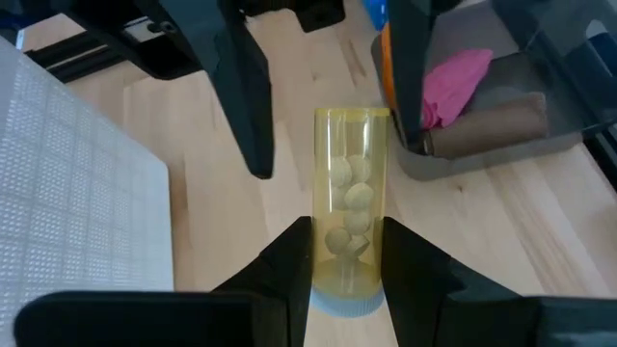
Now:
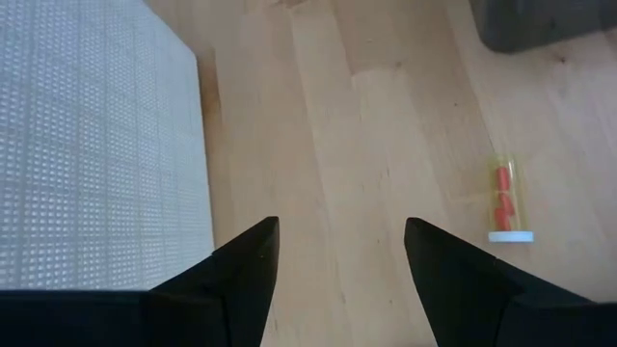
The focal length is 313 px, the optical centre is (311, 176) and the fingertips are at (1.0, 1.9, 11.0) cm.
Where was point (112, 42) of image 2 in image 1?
[97, 178]
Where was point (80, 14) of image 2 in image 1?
[73, 161]
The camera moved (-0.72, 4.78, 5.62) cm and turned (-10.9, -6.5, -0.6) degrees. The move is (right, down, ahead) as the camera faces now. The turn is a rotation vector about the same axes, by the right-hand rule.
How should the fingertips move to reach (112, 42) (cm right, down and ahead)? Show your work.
Same point in image 1: (97, 178)
Lens distortion: small
Without the rotation = (97, 178) rotated by (10.9, 6.5, 0.6) degrees = (143, 118)
Disparity in y = 118 − 42 = 76 px
Pixels from centre = 118 − 176 = -58 px
Depth = (focal length × move down − pixels from centre × move ahead) ÷ disparity = (313 × 4.78 − (-58) × 5.62) ÷ 76 = (1496.14 − (-325.96)) ÷ 76 = 1822.1 ÷ 76 = 24.0 cm
Right of the camera ≈ -15.4 cm
Down from the camera ≈ -10.5 cm
From the fingertips = (right, down, depth) − fingertips = (-15.4, -10.5, 24.0) − (1.0, 1.9, 11.0) = (-16.4, -12.4, 13.0) cm
Between the fingers? no
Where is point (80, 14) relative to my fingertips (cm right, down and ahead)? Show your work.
Same point in image 1: (73, 161)
Lens distortion: small
Without the rotation = (73, 161) rotated by (10.9, 6.5, 0.6) degrees = (120, 101)
Disparity in y = 101 − 14 = 87 px
Pixels from centre = 101 − 176 = -75 px
Depth = (focal length × move down − pixels from centre × move ahead) ÷ disparity = (313 × 4.78 − (-75) × 5.62) ÷ 87 = (1496.14 − (-421.5)) ÷ 87 = 1917.64 ÷ 87 = 22.0 cm
Right of the camera ≈ -16.4 cm
Down from the camera ≈ -11.5 cm
From the fingertips = (right, down, depth) − fingertips = (-16.4, -11.5, 22.0) − (1.0, 1.9, 11.0) = (-17.4, -13.4, 11.0) cm
Between the fingers? no
